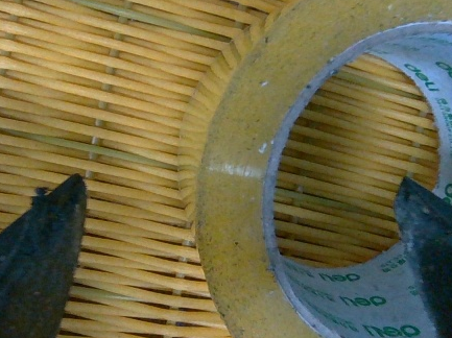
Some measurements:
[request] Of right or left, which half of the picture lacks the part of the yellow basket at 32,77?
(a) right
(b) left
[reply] a
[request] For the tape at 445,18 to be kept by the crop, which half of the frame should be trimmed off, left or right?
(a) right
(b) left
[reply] b
